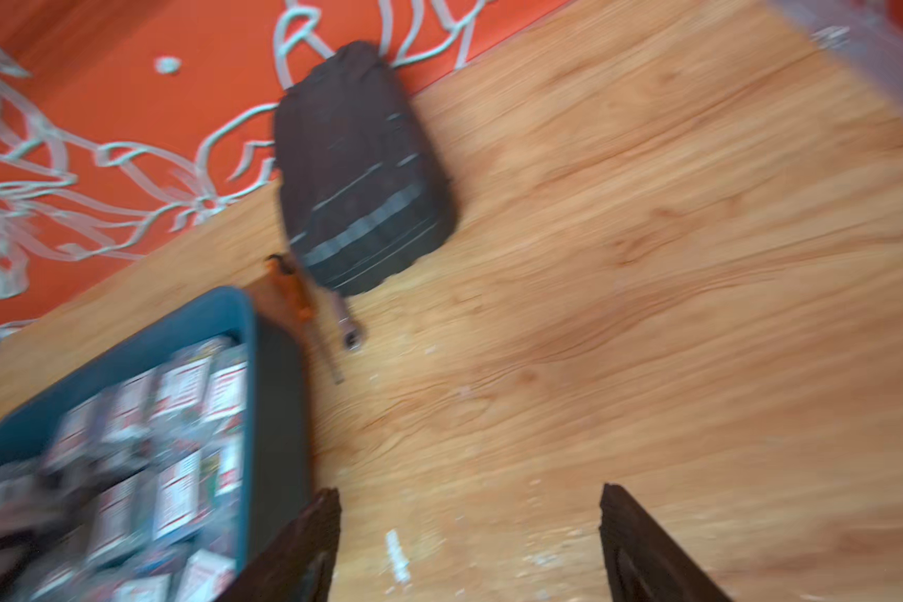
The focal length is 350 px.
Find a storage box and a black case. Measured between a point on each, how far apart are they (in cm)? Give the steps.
Storage box: pixel (143, 336), depth ~ 30.1 cm
Black case: pixel (360, 173), depth ~ 27.6 cm
Difference in the image plane ~ 22.9 cm
Depth difference = 30.1 - 27.6 = 2.5 cm
Total distance = sqrt(difference in the image plane**2 + depth difference**2) = sqrt(22.9**2 + 2.5**2) = 23.0 cm
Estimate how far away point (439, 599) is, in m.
0.205
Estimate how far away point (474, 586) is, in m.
0.201
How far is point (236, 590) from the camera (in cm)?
6.3
